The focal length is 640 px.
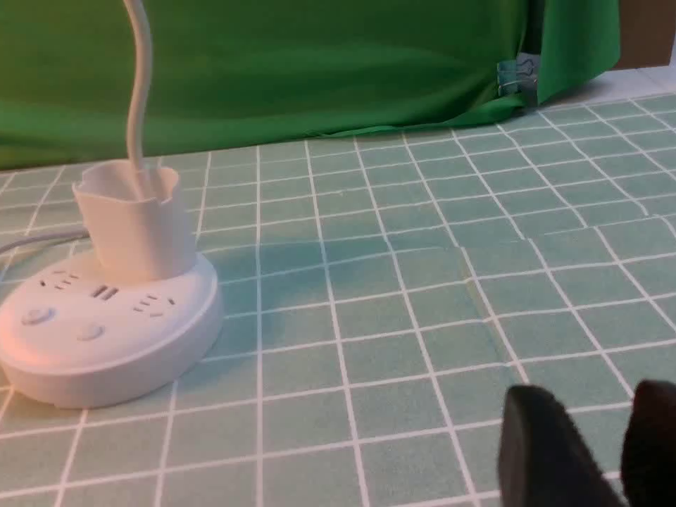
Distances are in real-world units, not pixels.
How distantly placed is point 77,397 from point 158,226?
0.344 ft

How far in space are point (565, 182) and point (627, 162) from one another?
0.208 ft

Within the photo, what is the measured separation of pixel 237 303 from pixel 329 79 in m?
0.282

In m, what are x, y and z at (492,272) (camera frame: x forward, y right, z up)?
(0.423, 0.103, -0.012)

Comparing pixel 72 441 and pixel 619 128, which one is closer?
pixel 72 441

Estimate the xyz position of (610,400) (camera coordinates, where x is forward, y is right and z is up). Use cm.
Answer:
(32.4, 14.0, -7.5)

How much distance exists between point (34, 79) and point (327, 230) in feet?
1.090

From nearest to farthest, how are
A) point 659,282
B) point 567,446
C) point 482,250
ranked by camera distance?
point 567,446
point 659,282
point 482,250

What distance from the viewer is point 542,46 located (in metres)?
0.597

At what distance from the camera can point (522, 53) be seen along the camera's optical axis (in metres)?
0.607

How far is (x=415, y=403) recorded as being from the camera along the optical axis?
33.5cm

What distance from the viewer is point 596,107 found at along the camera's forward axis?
62.9 cm

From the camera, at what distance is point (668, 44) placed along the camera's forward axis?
2.267 feet

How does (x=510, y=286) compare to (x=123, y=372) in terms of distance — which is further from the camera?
(x=510, y=286)

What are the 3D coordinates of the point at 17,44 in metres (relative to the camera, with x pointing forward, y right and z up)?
(0.592, -0.290, 0.189)

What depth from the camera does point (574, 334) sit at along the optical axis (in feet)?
1.200

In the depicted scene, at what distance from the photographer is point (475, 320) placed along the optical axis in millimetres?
385

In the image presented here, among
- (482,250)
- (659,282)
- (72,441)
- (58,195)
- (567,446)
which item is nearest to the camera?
(567,446)

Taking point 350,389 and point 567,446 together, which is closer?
point 567,446

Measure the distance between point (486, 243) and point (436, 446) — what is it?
182mm

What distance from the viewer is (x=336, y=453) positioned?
31.2 cm

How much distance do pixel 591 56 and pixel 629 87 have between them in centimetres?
6.4

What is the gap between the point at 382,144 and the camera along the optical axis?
606 mm
